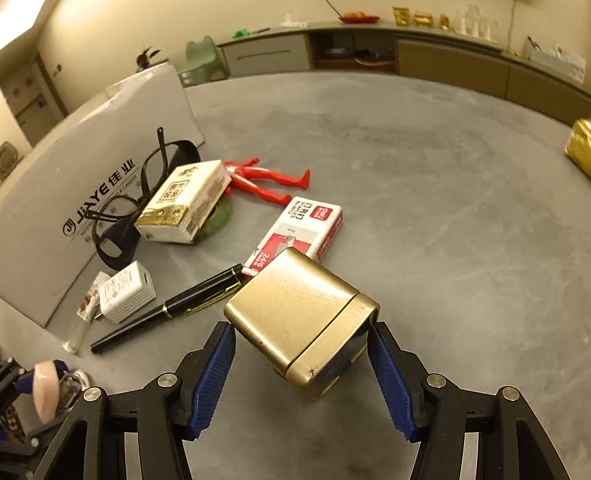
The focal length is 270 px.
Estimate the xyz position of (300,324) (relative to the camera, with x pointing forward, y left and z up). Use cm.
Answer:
(10.5, -0.2, -3.4)

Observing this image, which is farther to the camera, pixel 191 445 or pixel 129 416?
pixel 191 445

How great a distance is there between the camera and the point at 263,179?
0.246 m

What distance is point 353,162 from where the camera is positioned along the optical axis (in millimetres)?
241

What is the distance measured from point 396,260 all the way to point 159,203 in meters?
0.183

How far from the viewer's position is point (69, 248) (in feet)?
0.674

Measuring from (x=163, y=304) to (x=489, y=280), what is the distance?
0.720 ft

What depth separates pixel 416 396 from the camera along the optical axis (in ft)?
0.212

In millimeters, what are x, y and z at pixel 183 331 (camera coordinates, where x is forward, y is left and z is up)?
(162, 75, -60)

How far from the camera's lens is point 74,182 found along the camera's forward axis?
0.192 m

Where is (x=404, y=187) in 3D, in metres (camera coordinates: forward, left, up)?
(0.208, -0.089, 0.044)

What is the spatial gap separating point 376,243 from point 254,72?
1764mm

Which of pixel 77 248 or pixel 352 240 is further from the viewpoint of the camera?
pixel 77 248

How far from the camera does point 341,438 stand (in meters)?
0.107

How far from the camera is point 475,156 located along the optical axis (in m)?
0.222

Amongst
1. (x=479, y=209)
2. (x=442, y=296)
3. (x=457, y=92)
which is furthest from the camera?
(x=457, y=92)

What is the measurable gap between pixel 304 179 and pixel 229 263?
92mm

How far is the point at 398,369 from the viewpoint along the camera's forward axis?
78 mm

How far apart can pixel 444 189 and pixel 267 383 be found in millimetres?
197

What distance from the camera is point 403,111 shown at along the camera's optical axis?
0.296m

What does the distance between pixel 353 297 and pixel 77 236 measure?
0.269 metres

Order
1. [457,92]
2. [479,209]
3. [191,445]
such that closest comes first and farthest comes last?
[191,445] < [479,209] < [457,92]
